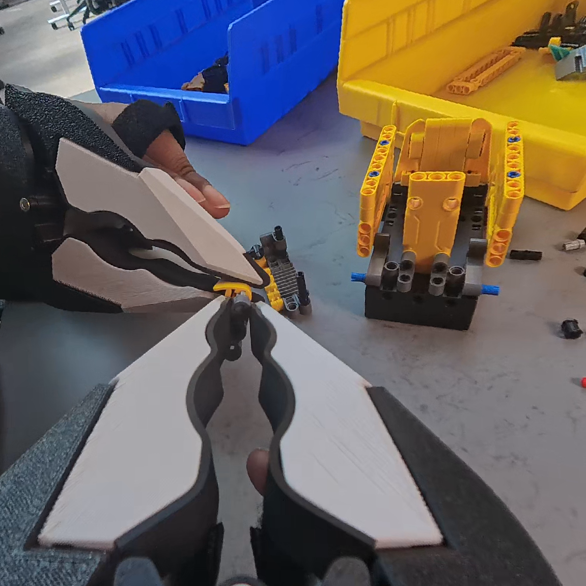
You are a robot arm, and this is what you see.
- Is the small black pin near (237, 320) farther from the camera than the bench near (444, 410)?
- Nope.
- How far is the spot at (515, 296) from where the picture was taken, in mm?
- Its depth is about 254 millimeters.
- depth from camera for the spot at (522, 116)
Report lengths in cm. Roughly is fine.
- Roughly 38 centimeters.
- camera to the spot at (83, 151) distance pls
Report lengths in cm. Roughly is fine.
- Somewhere near 16 centimeters.
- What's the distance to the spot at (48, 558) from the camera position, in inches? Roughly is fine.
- The depth is 2 inches.
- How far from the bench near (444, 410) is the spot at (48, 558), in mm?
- 191 millimeters or so.
